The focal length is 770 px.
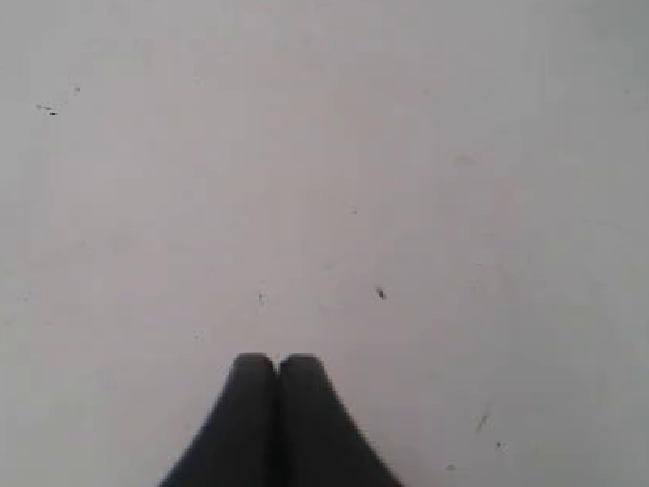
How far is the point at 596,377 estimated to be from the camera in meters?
0.241

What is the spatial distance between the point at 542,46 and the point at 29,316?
0.243m

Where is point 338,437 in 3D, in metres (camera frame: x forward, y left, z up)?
(0.093, -0.002, -0.023)

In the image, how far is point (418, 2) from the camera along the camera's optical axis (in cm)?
35.6

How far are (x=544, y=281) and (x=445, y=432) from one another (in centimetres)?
6.8

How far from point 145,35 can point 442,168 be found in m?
0.136

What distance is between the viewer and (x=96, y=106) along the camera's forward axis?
28.6cm

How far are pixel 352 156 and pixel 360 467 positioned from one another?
0.684 feet

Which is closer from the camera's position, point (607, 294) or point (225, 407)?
point (225, 407)

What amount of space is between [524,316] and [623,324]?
31 millimetres

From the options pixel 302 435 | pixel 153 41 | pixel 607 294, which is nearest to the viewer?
pixel 302 435

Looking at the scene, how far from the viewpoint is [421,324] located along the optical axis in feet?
0.801

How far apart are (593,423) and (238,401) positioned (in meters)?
0.160

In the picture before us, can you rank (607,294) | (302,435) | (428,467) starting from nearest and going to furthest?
(302,435) → (428,467) → (607,294)

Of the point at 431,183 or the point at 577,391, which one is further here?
the point at 431,183

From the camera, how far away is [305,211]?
0.267 metres

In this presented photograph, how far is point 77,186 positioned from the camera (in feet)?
0.852

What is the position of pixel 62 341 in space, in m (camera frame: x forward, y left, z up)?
(0.222, 0.076, -0.029)

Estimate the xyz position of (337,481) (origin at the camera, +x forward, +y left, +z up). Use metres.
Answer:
(0.083, -0.001, -0.025)

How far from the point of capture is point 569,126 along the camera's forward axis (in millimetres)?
312

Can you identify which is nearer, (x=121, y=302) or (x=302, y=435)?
(x=302, y=435)

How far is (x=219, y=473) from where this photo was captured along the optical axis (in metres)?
0.083

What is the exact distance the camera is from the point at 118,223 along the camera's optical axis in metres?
0.252
